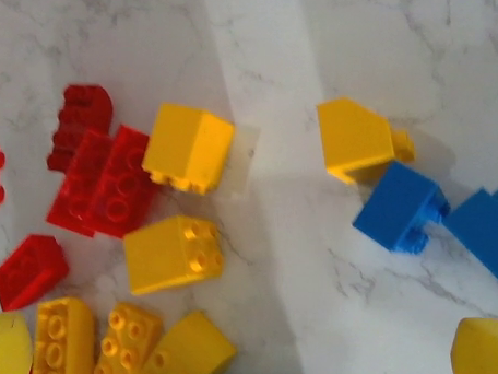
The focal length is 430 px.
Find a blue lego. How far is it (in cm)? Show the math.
Position in the image: (405, 201)
Edge pixels: (382, 245), (426, 178)
Apparent size = √((426 - 382)² + (245 - 178)²) = 80 px
True size ≈ 3.1 cm
Depth = focal length · true size / apparent size = 430 · 3.1 / 80 = 16.7 cm
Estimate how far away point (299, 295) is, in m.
0.211
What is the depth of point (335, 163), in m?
0.182
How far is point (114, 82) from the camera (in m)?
0.310
